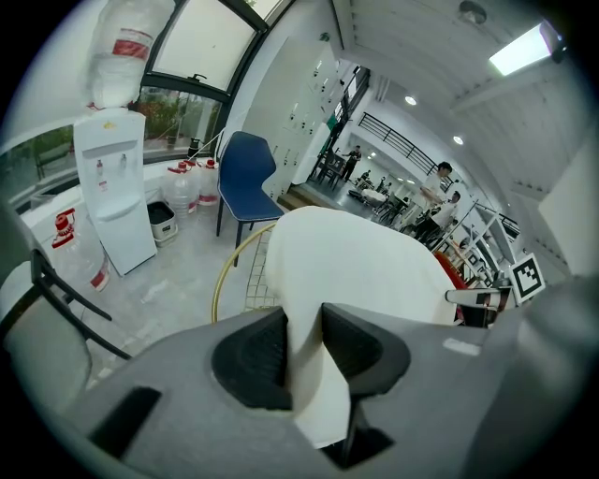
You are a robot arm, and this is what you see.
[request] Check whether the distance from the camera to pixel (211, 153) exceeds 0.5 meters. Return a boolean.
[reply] True
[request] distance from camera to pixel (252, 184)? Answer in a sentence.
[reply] The camera is separated from pixel (252, 184) by 1.03 meters.
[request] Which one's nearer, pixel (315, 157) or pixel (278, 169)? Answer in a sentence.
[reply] Weighing pixel (315, 157) against pixel (278, 169) for camera distance, the nearer is pixel (278, 169).
